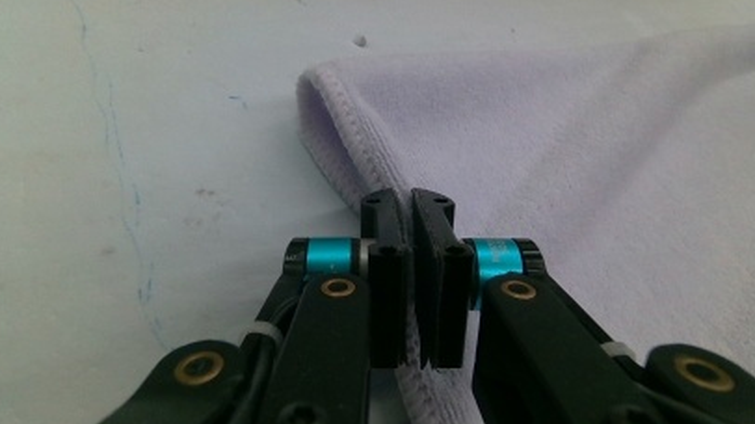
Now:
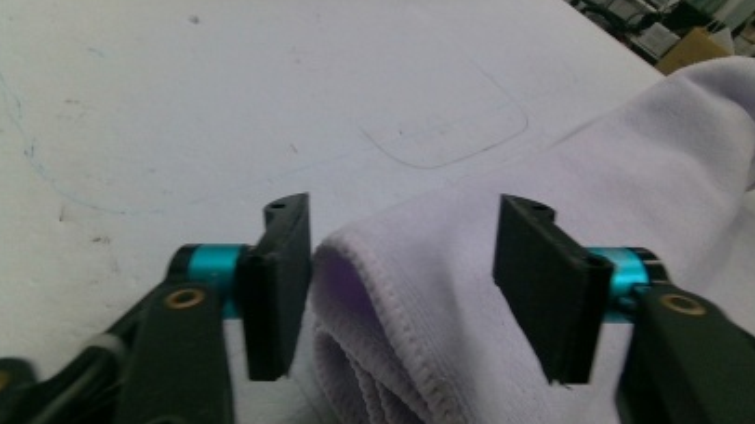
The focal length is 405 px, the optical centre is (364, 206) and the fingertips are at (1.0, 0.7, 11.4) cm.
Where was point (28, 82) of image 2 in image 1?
[153, 159]
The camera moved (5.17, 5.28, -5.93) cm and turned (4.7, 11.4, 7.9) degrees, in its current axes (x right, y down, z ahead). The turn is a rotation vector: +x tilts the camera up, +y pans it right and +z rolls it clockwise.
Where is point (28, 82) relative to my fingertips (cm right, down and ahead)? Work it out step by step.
Match in image 1: (153, 159)
Lens distortion: small
Without the rotation = (153, 159) rotated by (-4.7, -11.4, -7.9) degrees = (35, 228)
Shift in y = 228 - 82 = 146 px
Pixels from centre = 228 - 206 = 22 px
Depth = (focal length × move down - pixels from centre × move ahead) / shift = (405 × 5.28 - 22 × (-5.93)) / 146 = (2138.4 - (-130.46)) / 146 = 2268.86 / 146 = 15.5 cm
Right of the camera ≈ -13.0 cm
Down from the camera ≈ -4.8 cm
Offset = (right, down, depth) - fingertips = (-13.0, -4.8, 15.5) - (1.0, 0.7, 11.4) = (-14.0, -5.5, 4.1) cm
Is that point where the fingertips would close? no
